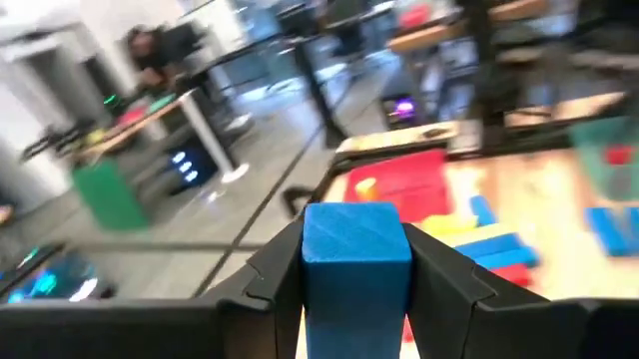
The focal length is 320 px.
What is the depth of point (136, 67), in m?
3.573
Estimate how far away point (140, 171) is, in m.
3.139
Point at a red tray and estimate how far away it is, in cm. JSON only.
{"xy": [409, 176], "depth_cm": 63.2}
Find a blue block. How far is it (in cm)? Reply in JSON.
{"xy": [355, 248], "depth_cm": 8.5}
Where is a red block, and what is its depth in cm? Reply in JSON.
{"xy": [617, 153], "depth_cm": 41.9}
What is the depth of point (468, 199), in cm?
54.8
